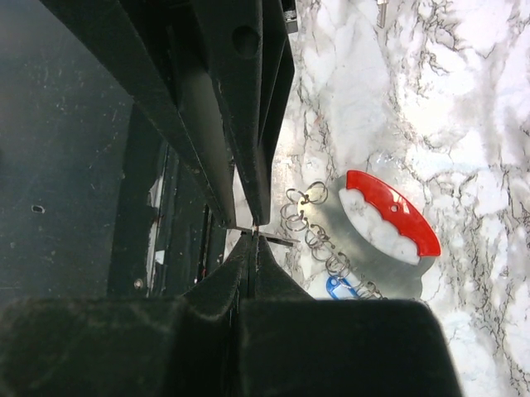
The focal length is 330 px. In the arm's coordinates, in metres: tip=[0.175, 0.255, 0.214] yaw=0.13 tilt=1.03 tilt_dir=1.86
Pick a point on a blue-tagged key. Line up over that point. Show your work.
Blue-tagged key: at (336, 287)
Spot straight below the gripper: (311, 244)
Gap right in the picture ≈ 0.025 m
Gap up in the picture ≈ -0.044 m
Picture right, in the arm's axes = (cos(yaw), sin(yaw)) = (cos(0.13), sin(0.13)) = (0.992, 0.130)
Picture up, in the arm's axes = (-sin(yaw), cos(yaw)) = (-0.130, 0.992)
Move = gap right · picture right + gap up · picture up = 0.025 · (0.992, 0.130) + (-0.044) · (-0.130, 0.992) = (0.031, -0.040) m
Target = tip + move = (0.175, 0.255) + (0.031, -0.040) = (0.206, 0.215) m
Length of the move = √(0.031² + (-0.040)²) = 0.051 m
Lined up to begin with (within 0.02 m)? 0.051 ≥ 0.02, so no
